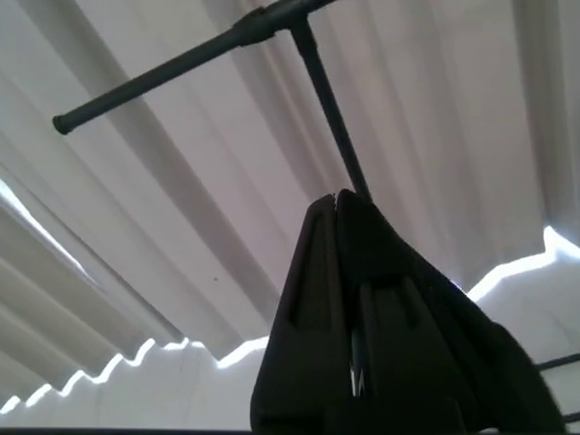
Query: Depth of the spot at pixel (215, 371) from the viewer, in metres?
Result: 1.495 m.
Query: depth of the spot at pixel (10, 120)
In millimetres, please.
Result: 940 mm.
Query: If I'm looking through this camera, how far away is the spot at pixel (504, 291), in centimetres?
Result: 122.2 cm.
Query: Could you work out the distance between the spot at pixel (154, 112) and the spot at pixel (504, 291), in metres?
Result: 1.155 m.
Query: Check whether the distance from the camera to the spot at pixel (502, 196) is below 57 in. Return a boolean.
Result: True
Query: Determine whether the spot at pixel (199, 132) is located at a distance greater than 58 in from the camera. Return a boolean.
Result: False
